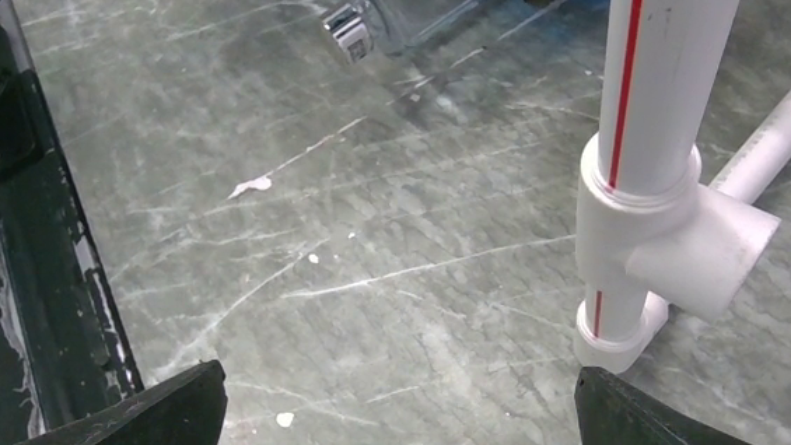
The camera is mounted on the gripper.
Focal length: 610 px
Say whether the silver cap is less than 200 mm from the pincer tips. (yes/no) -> No.
